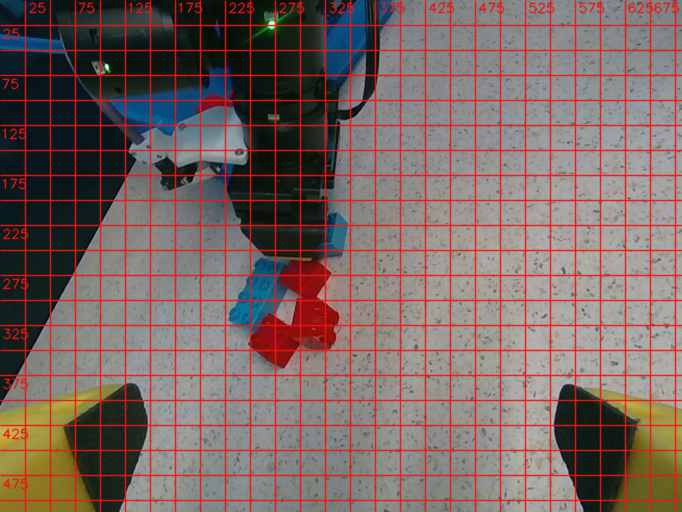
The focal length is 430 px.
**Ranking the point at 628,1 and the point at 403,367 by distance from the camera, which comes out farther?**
the point at 628,1

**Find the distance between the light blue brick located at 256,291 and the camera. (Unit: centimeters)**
about 37.9 cm

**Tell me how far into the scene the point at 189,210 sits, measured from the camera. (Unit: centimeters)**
about 53.0 cm

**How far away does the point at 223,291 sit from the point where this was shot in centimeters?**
about 42.9 cm

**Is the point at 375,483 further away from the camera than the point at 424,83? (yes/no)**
no

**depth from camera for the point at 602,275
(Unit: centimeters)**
about 26.8 cm

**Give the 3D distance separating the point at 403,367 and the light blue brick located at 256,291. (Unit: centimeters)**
about 14.7 cm

